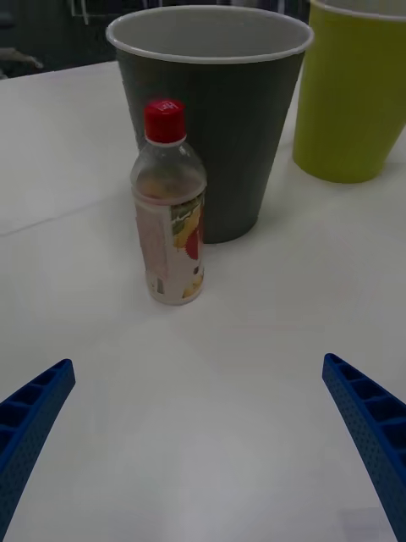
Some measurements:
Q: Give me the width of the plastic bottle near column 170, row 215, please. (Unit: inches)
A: 2.4 inches.
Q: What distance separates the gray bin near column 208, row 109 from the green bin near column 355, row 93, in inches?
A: 10.4 inches.
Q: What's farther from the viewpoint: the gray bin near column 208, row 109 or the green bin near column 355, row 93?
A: The green bin.
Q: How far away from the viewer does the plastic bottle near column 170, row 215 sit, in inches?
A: 11.5 inches.
